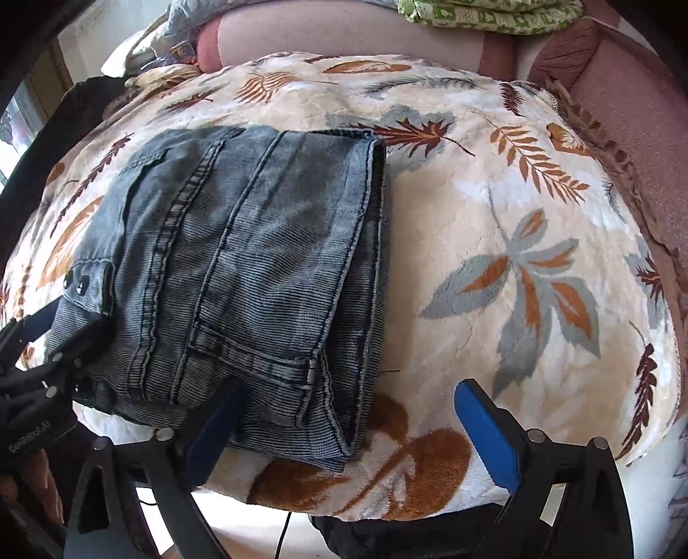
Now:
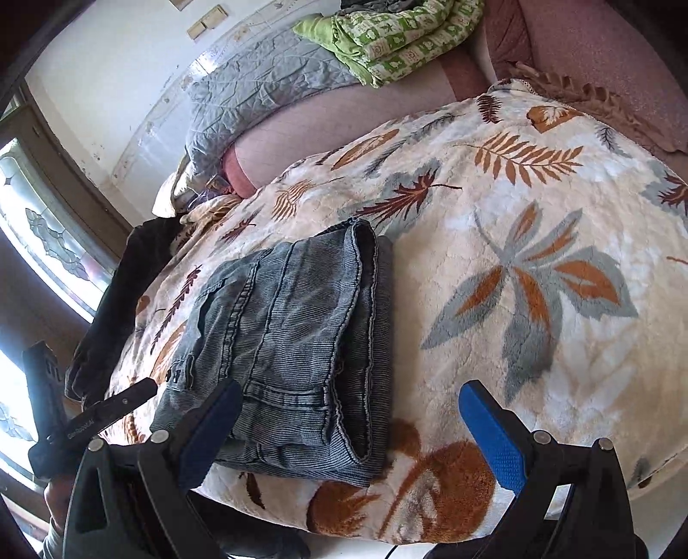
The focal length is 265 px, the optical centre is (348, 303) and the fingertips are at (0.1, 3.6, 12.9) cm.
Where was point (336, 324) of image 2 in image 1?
[332, 265]
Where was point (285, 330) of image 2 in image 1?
[254, 253]
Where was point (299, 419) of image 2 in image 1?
[270, 393]
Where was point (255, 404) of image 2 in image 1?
[210, 362]
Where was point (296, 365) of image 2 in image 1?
[272, 317]
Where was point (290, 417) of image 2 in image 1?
[257, 388]
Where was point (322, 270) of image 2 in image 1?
[314, 179]
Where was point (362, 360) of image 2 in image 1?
[361, 319]
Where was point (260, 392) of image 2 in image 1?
[218, 346]
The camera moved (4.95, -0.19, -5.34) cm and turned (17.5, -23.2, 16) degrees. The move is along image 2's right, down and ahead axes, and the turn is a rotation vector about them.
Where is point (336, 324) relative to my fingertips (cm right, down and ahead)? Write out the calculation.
Same point in image 1: (332, 265)
Lens distortion: small
With the camera's turn undone = (332, 265) rotated by (-17.5, 23.2, -16) degrees = (444, 337)
Parallax in x = 444 - 336 = 108 px
Pixels from centre = 444 - 348 = 96 px
Depth = (focal length * move right - pixels from centre * move ahead) / parallax = (265 * 4.95 - 96 * (-5.34)) / 108 = (1311.75 - (-512.64)) / 108 = 1824.39 / 108 = 16.9 cm
Right of the camera = (x - centre x) * depth / focal length = (336 - 348) * 16.9 / 265 = -0.8 cm
Down from the camera = (y - centre y) * depth / focal length = (324 - 303) * 16.9 / 265 = 1.3 cm
From the fingertips = (right, down, depth) - fingertips = (-0.8, 1.3, 16.9) - (0.1, 3.6, 12.9) = (-0.9, -2.3, 4.0) cm
Between the fingers? no
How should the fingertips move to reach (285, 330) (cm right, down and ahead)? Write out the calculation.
Same point in image 1: (254, 253)
Lens distortion: small
With the camera's turn undone = (254, 253) rotated by (-17.5, 23.2, -16) degrees = (366, 347)
Parallax in x = 366 - 285 = 81 px
Pixels from centre = 366 - 348 = 18 px
Depth = (focal length * move right - pixels from centre * move ahead) / parallax = (265 * 4.95 - 18 * (-5.34)) / 81 = (1311.75 - (-96.12)) / 81 = 1407.87 / 81 = 17.4 cm
Right of the camera = (x - centre x) * depth / focal length = (285 - 348) * 17.4 / 265 = -4.1 cm
Down from the camera = (y - centre y) * depth / focal length = (330 - 303) * 17.4 / 265 = 1.8 cm
From the fingertips = (right, down, depth) - fingertips = (-4.1, 1.8, 17.4) - (0.1, 3.6, 12.9) = (-4.2, -1.8, 4.5) cm
Between the fingers? no
